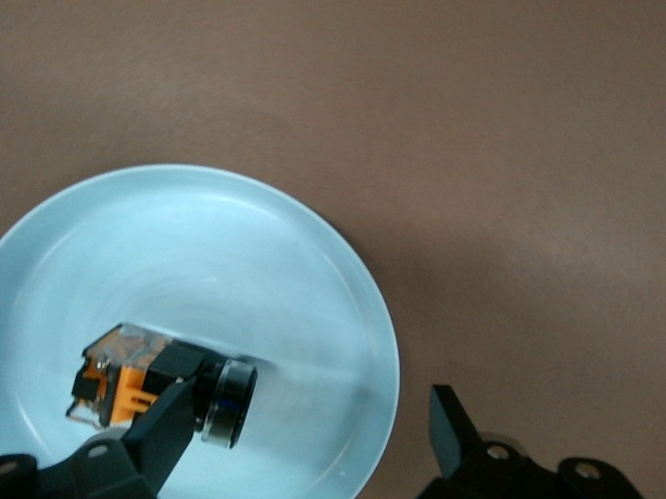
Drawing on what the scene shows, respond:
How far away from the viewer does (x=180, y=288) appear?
0.602ft

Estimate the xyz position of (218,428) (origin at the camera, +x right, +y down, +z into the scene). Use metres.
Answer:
(-0.048, 0.071, 0.162)

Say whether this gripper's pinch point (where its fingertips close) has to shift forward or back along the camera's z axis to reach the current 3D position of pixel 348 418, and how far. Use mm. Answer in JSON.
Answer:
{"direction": "forward", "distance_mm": 29}

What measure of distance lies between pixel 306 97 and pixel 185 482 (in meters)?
0.193

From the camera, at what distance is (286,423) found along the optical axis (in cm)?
19.5

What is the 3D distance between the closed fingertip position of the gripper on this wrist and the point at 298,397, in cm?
3.1

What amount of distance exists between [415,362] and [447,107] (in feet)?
0.395

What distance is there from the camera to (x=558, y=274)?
0.636 ft

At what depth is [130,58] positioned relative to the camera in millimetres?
170

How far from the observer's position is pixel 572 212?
0.622ft

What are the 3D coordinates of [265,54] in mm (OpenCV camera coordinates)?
(-30, -86, 172)

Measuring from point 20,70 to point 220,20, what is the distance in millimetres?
86

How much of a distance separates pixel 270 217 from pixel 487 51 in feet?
0.396

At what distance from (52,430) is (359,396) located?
0.146 m

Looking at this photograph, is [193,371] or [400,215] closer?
[193,371]

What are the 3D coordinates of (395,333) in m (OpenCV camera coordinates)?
(0.029, 0.038, 0.195)

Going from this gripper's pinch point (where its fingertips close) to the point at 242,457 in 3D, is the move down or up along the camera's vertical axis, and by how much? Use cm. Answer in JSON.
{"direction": "down", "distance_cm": 3.8}

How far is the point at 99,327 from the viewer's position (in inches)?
7.28

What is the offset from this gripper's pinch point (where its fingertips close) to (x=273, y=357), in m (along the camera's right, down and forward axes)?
(-0.019, -0.014, 0.026)

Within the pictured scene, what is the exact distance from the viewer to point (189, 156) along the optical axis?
0.582 feet

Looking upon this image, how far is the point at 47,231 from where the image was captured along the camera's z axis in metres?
0.169

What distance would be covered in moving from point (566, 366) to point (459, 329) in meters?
0.060

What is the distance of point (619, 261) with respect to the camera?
0.638 feet
